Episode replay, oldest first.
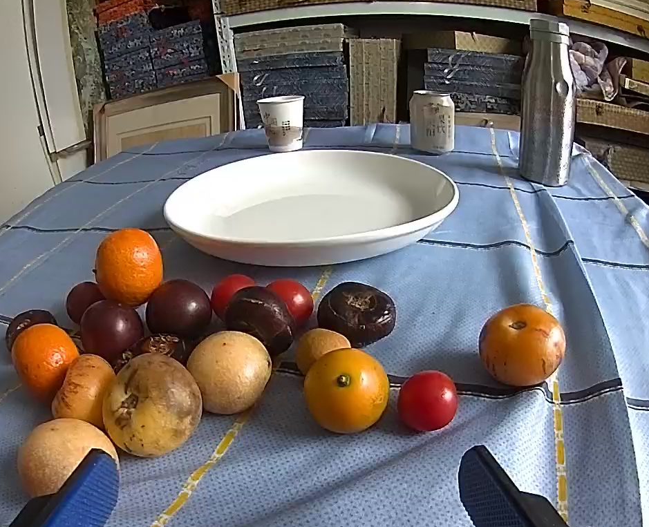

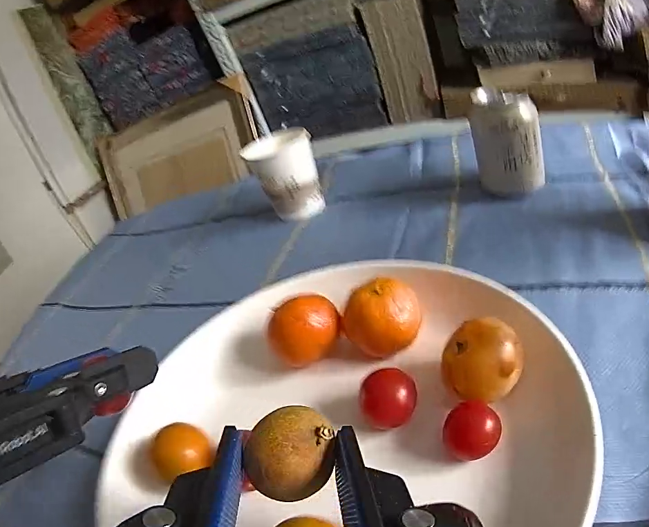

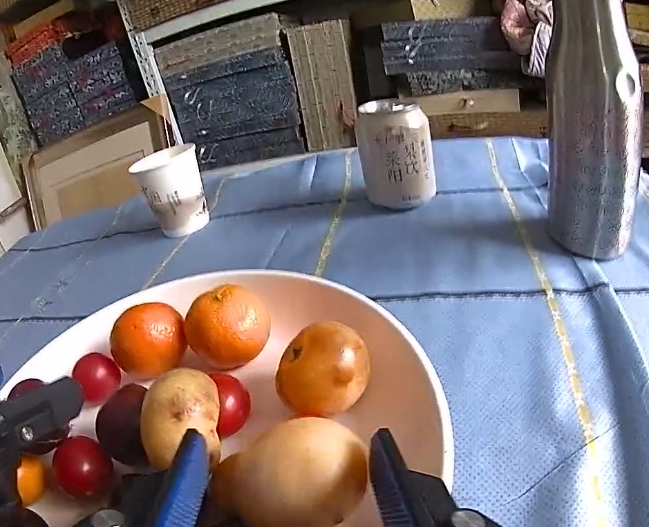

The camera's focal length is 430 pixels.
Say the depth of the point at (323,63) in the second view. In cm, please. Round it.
118
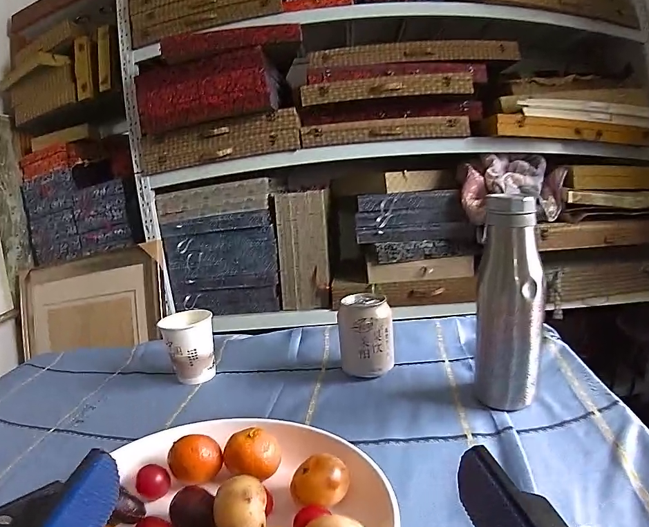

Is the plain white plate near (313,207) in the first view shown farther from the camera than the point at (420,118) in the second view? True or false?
false
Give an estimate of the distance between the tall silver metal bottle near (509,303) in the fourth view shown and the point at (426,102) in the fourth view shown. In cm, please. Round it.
107
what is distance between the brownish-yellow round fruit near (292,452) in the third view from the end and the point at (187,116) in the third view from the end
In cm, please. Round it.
135
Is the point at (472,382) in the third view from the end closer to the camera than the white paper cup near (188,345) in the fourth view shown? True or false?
true
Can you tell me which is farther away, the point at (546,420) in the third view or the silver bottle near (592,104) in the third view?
silver bottle near (592,104) in the third view
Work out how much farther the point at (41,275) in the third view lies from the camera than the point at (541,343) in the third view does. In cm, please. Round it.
23
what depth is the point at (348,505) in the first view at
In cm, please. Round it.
13
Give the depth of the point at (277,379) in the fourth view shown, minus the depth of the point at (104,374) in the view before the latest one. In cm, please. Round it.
30
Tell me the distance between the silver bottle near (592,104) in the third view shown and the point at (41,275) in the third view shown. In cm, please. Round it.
57
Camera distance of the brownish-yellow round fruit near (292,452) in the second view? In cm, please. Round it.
11
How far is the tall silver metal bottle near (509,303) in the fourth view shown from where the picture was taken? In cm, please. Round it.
37
